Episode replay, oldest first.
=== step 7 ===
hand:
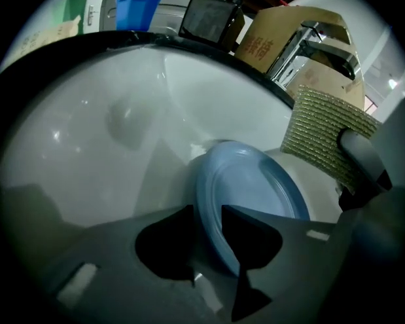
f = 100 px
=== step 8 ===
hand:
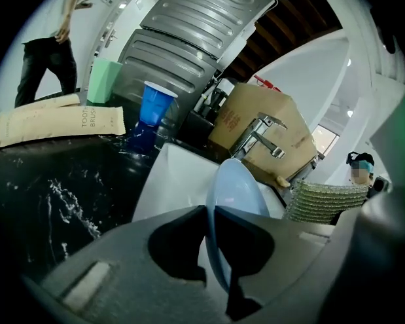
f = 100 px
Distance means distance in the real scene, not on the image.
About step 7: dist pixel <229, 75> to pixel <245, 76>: 24 mm.
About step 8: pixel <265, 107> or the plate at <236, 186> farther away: Pixel <265, 107>.
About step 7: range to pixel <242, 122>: 170 mm.
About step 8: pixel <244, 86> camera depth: 479 mm.
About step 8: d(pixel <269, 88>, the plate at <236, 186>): 616 mm.
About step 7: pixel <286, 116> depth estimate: 154 mm.
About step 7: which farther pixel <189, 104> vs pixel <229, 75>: Pixel <189, 104>.
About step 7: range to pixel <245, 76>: 109 mm.
